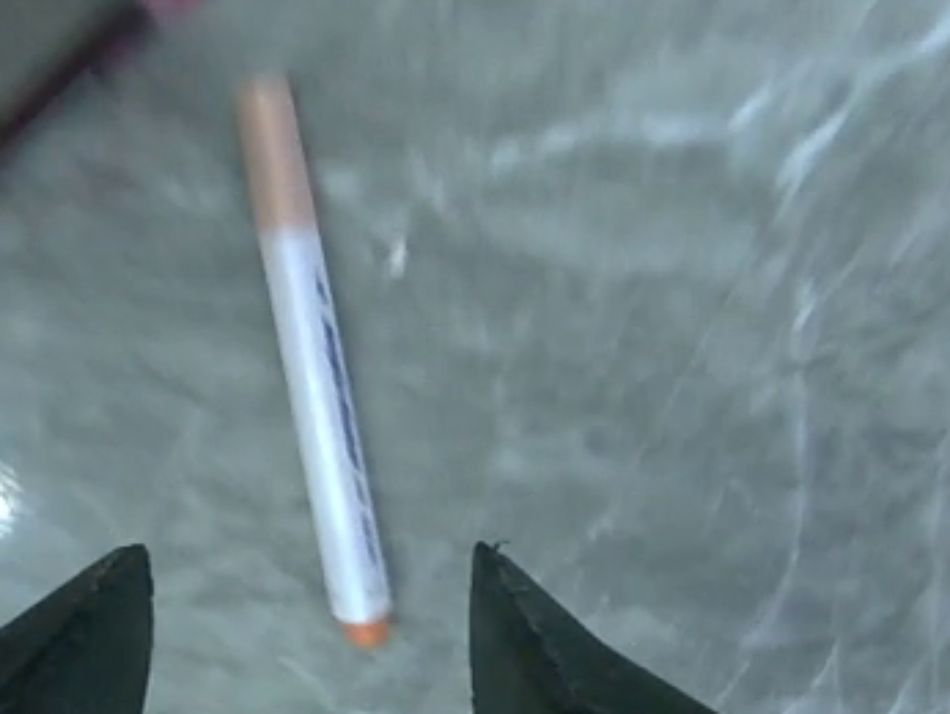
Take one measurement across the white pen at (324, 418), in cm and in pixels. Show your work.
Physical size ≈ 12.7 cm
Opposite edges: (257, 79), (370, 644)
Size in pixels = √((370 − 257)² + (644 − 79)²) = 576 px
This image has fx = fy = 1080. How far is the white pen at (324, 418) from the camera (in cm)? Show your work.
Distance from the camera = focal length × physical size / size in pixels = 1080 × 12.7 / 576 = 23.8 cm
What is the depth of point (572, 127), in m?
0.232
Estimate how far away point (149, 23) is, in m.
0.226
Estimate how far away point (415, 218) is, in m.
0.235
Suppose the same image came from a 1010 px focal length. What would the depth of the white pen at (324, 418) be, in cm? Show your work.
Distance from the camera = focal length × physical size / size in pixels = 1010 × 12.7 / 576 = 22.3 cm
